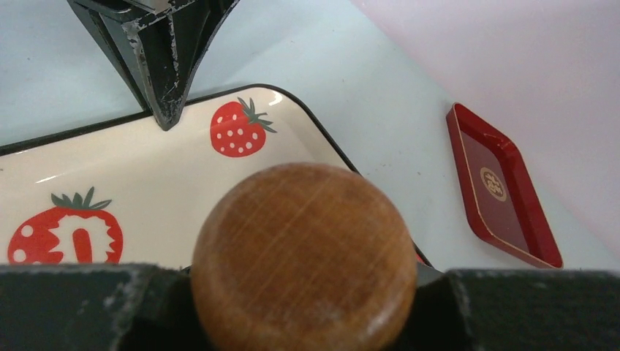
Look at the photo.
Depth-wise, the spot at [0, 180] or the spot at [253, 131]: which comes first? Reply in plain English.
Pretty sure it's the spot at [0, 180].
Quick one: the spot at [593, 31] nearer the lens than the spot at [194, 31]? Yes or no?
no
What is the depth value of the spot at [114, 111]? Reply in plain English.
About 0.216 m from the camera.
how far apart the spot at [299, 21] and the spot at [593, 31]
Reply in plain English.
It's about 0.402 m.
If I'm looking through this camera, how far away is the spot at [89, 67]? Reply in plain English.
0.222 m, roughly.
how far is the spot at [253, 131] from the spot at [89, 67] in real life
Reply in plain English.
Around 0.124 m, point to point.
